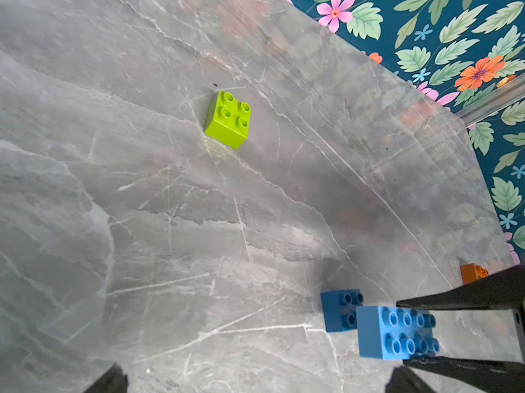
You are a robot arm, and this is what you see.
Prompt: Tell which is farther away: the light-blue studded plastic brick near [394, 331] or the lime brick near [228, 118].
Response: The lime brick

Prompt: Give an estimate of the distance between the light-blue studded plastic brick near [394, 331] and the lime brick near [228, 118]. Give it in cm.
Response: 19.0 centimeters

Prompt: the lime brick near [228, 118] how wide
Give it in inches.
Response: 1.3 inches

